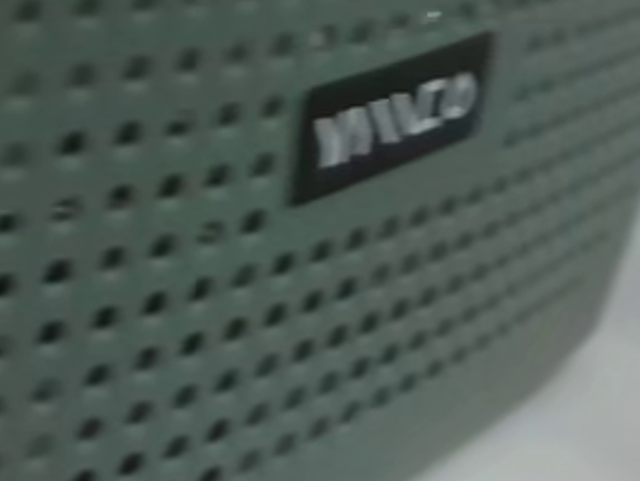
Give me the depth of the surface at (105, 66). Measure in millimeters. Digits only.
201
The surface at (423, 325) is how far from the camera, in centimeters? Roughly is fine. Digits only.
30
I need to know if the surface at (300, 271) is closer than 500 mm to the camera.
yes
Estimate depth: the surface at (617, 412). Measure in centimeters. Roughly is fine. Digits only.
40
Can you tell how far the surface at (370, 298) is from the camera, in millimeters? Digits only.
281
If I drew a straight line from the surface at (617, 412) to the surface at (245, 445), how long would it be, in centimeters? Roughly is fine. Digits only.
16
